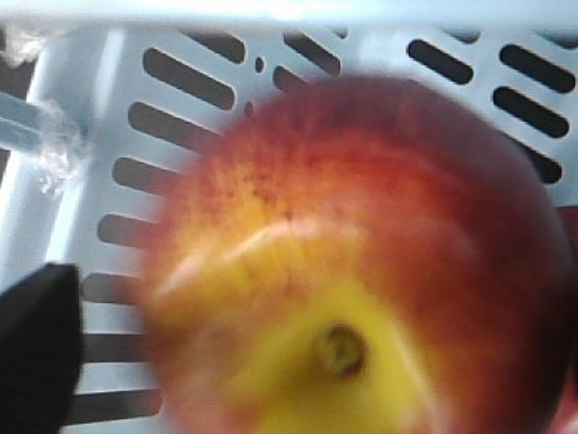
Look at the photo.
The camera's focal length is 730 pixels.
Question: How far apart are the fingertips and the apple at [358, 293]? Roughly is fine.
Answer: approximately 3 cm

